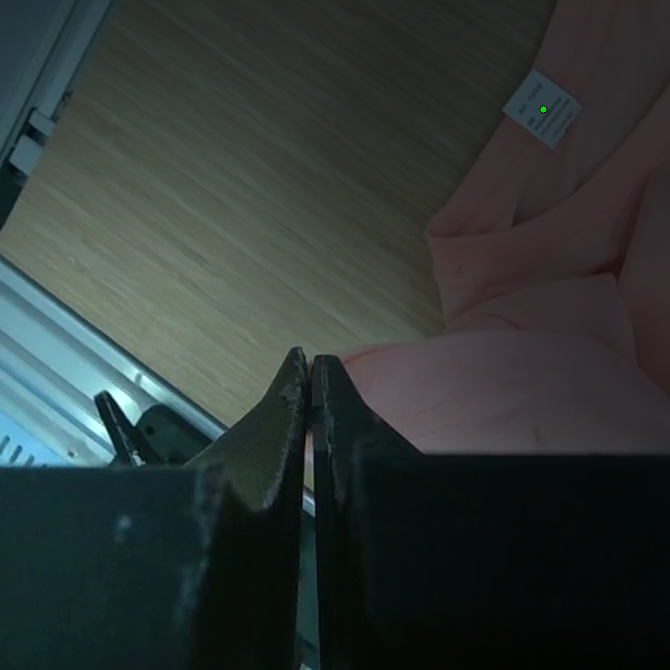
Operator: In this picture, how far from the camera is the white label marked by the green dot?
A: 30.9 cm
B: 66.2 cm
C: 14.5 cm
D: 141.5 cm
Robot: A
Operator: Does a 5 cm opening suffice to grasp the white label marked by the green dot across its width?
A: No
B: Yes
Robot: B
